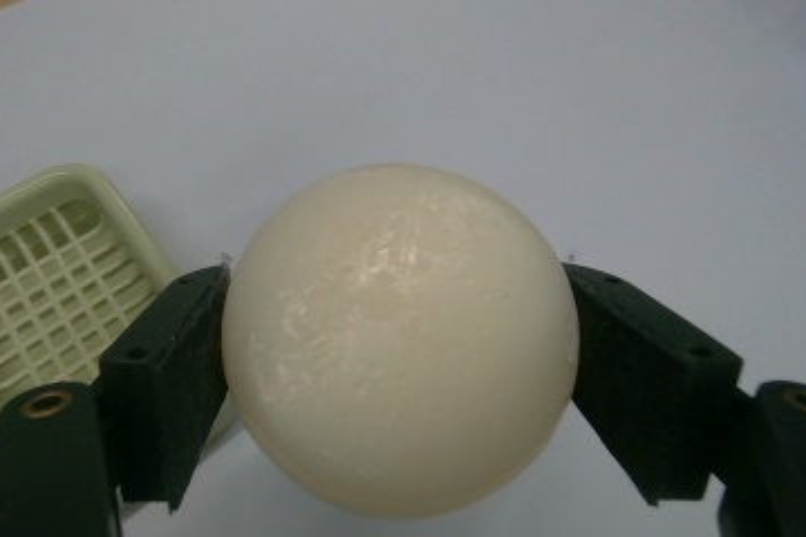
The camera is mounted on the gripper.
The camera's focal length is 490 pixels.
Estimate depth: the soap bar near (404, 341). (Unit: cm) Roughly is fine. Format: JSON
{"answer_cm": 8}
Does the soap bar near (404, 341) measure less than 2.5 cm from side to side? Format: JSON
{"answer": false}
